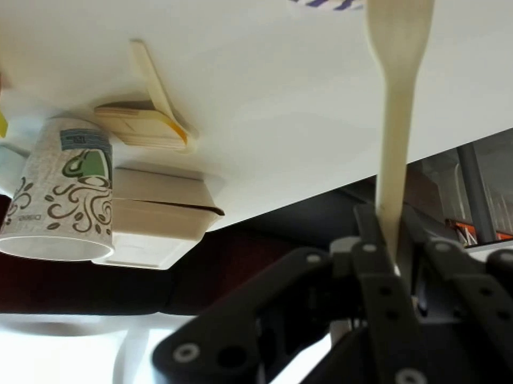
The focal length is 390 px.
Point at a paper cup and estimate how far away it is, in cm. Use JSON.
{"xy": [57, 228], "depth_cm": 30.8}
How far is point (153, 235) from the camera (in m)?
0.44
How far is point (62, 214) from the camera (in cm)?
31.4
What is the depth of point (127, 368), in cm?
126.0
